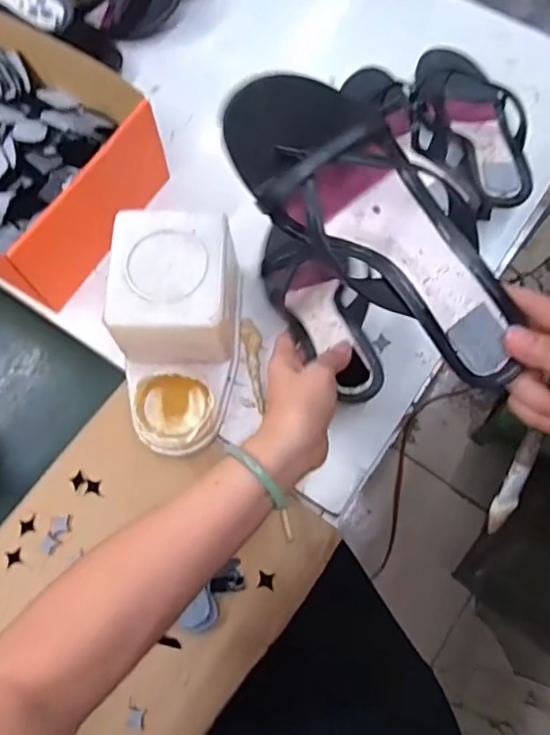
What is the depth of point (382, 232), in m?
0.348
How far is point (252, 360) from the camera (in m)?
0.538
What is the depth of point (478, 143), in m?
0.573
